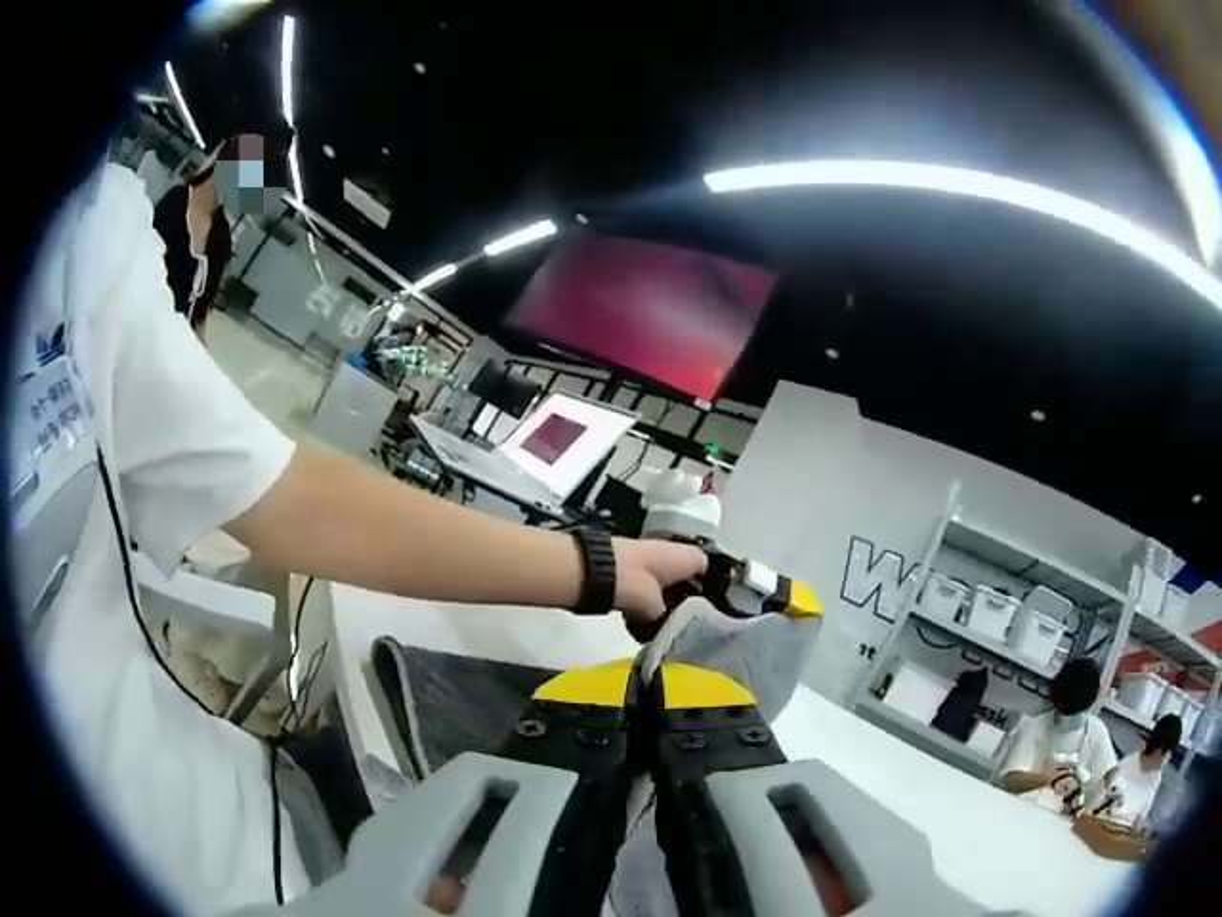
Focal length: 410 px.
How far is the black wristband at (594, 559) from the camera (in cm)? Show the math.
Real size ≈ 6.3 cm
Opposite edges: (593, 614), (595, 530)
Size in the image = sqrt((595 - 593)^2 + (614 - 530)^2) = 84 px
Depth = focal length * real size / size in the image = 410 * 6.3 / 84 = 30.8 cm
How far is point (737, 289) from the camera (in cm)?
74.5
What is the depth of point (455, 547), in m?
0.23
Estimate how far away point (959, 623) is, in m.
1.57
